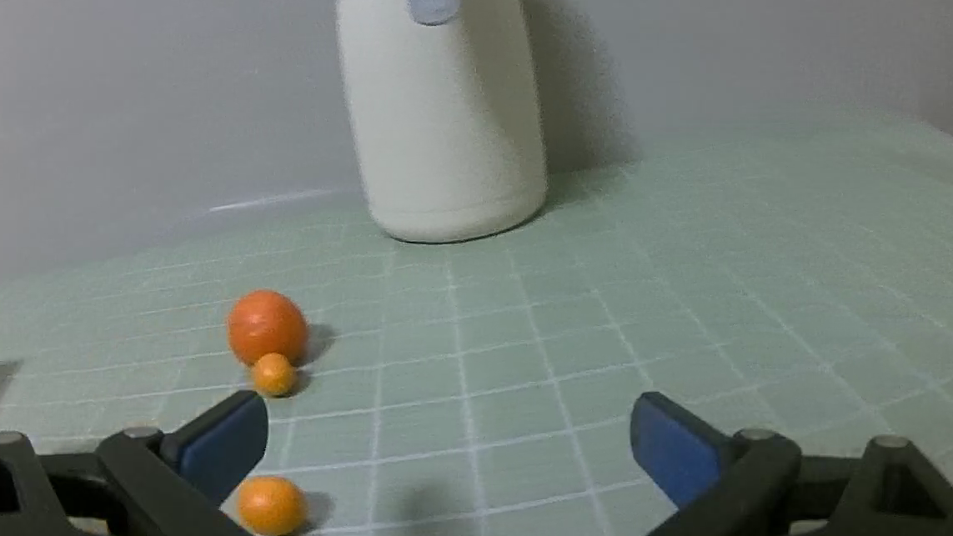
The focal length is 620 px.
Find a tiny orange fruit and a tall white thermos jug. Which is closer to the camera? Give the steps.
Tiny orange fruit: pixel (273, 377), depth ~ 26.8 cm
Tall white thermos jug: pixel (435, 53), depth ~ 36.0 cm
Comparison: 26.8 < 36.0
Closer: tiny orange fruit
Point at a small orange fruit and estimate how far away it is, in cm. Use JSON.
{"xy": [273, 508], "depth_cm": 18.7}
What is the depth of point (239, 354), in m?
0.288
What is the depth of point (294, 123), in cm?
51.3
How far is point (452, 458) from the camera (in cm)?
22.1
